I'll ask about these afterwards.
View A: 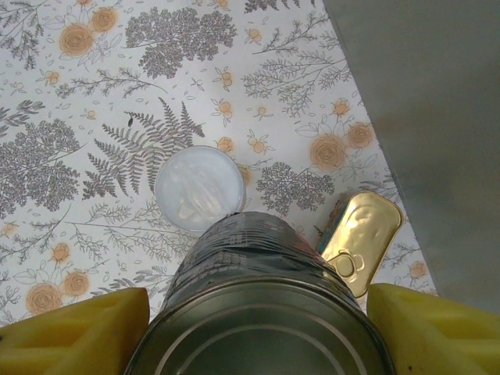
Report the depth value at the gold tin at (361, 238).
The depth is 28.8 cm.
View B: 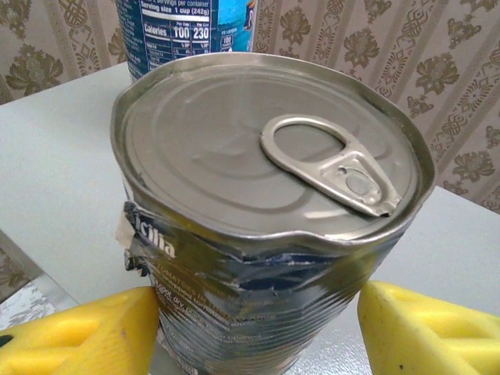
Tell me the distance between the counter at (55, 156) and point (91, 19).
Close to 29.4 cm.
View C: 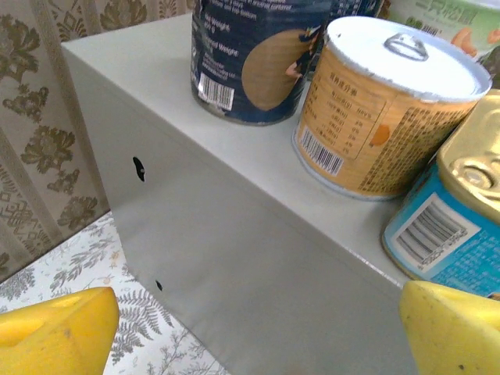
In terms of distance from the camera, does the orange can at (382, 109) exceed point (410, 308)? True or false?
true
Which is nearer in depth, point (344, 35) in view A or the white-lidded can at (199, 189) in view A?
the white-lidded can at (199, 189) in view A
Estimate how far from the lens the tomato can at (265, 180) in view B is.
The tomato can at (265, 180) in view B sits about 6.3 cm away.
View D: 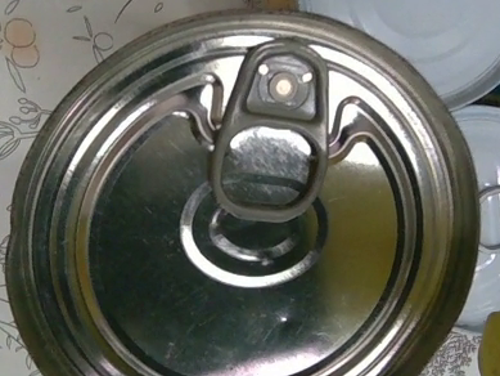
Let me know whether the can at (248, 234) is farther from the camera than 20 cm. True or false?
false
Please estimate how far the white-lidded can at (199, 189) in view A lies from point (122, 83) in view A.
About 19.3 cm, straight-line.
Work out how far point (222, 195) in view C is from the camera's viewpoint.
About 17.6 cm.
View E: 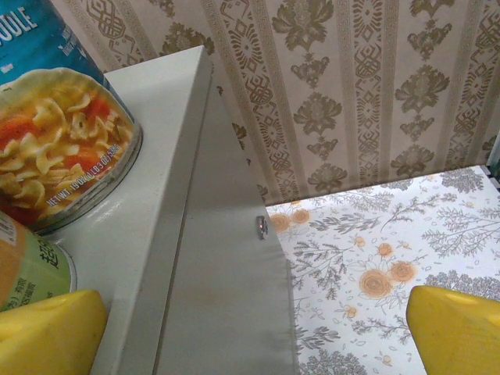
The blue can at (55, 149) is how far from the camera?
11.3 cm or so.
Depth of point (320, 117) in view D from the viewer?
Point (320, 117) in view D sits about 8.5 cm away.
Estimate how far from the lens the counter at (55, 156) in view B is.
Somewhere near 20.3 cm.
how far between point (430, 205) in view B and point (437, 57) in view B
Looks like 42.1 cm.
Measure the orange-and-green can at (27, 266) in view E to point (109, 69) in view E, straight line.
Somewhere around 35.8 cm.
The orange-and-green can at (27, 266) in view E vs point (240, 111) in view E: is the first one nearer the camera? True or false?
true
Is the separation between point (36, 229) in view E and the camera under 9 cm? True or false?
false
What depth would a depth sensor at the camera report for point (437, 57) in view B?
51.0 cm, roughly.
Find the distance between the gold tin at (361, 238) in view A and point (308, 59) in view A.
Approximately 21.2 cm.
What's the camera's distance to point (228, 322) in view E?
Approximately 17.3 cm.
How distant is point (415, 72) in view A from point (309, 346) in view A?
Best guess: 23.5 cm.
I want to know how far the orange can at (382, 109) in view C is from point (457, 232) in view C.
They're about 5.4 cm apart.
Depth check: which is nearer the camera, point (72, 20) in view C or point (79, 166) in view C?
Point (72, 20) in view C is nearer.
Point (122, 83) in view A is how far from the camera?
It's 35.6 cm away.
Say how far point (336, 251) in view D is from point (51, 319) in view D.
5.1 cm or so.
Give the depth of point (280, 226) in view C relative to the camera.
About 15.7 cm.
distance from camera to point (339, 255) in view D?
Estimated at 9.4 cm.
